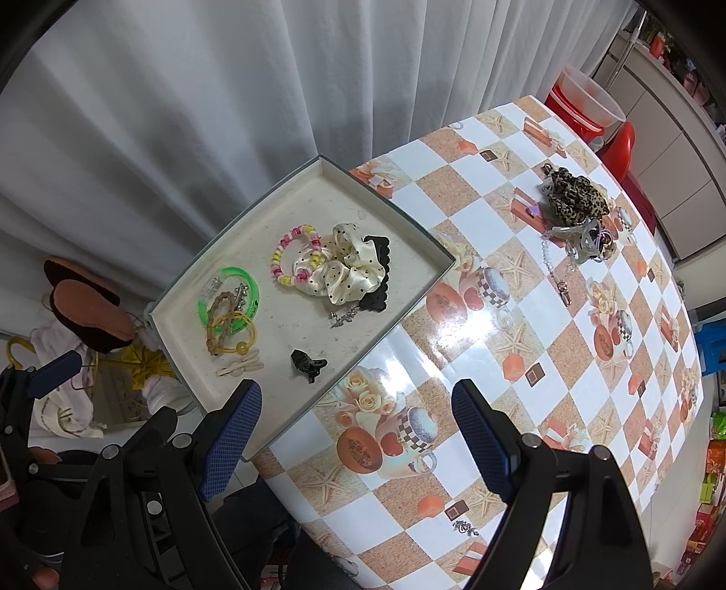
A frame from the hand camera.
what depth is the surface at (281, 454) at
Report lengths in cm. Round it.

26 centimeters.

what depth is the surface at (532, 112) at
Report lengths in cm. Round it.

35 centimeters.

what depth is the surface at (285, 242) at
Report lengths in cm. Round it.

31 centimeters.

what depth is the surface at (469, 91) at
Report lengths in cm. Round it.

57 centimeters.

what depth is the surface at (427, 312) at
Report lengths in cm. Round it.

29 centimeters.

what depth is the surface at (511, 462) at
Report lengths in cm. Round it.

6 centimeters.

